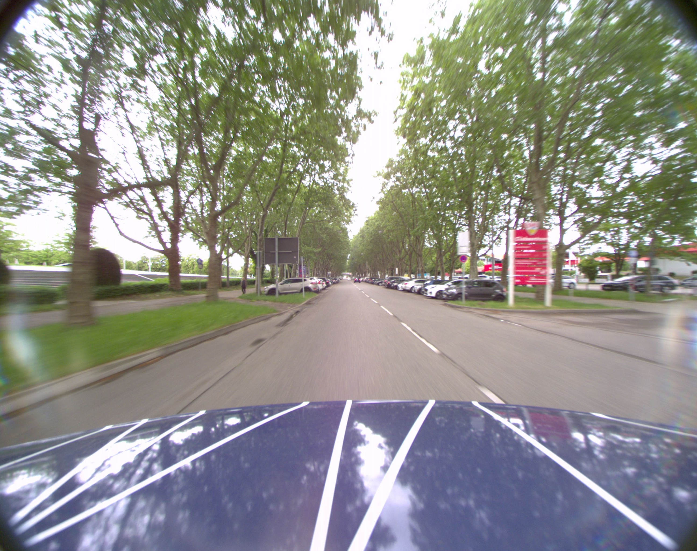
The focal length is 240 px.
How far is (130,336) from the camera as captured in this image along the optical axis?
6.00 m

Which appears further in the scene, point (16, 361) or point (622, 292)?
point (622, 292)

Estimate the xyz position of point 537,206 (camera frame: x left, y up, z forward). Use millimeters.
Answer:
(-9955, 3800, 12997)

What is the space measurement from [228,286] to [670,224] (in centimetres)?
3880

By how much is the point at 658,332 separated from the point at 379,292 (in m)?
19.2

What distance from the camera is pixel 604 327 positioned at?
26.7ft

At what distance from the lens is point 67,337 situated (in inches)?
239

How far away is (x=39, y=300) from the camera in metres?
12.1

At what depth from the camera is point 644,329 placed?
7752 millimetres

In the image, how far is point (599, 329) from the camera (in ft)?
25.8

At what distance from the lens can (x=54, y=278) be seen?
2124cm

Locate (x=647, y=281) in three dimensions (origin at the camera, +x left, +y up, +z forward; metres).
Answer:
(-18.30, -0.22, 15.04)

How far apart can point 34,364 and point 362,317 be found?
8.21m

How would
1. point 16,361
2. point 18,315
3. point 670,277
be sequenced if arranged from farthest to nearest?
point 670,277 → point 18,315 → point 16,361

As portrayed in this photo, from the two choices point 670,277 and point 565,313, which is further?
point 670,277

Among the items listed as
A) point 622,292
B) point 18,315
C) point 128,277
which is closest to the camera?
point 18,315

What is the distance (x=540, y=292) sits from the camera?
13683 millimetres

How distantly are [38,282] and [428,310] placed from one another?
29.8m

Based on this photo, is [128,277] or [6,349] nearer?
[6,349]

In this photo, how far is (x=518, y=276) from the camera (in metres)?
11.4

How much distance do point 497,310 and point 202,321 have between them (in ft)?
38.9

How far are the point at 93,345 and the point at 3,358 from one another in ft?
4.07

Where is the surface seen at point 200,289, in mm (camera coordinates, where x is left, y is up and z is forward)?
(15605, -1150, 25597)
